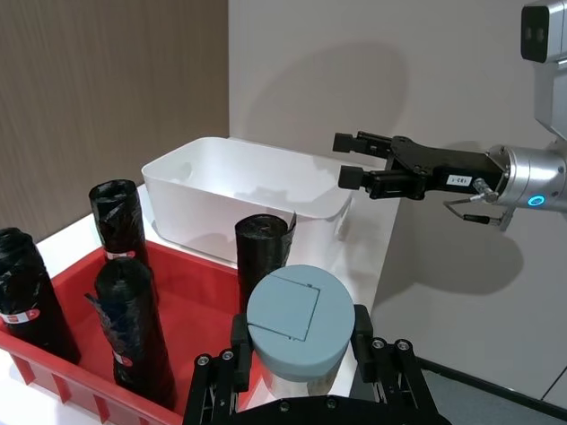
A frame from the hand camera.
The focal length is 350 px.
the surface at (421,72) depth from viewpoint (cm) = 77.1
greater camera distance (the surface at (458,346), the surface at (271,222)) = surface at (458,346)
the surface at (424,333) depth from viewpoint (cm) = 108.7
